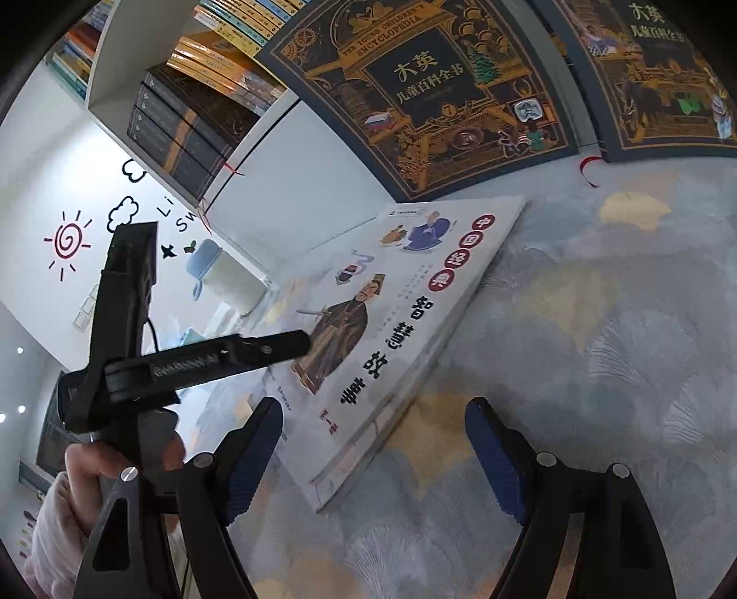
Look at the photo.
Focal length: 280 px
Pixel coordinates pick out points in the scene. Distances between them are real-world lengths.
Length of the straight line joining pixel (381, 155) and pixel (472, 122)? 93mm.
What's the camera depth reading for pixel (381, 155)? 237mm.
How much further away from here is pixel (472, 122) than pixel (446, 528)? 93mm.
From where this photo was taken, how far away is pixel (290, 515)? 138mm.
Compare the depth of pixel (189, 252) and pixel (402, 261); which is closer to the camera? Pixel (402, 261).
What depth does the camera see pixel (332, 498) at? 130mm.
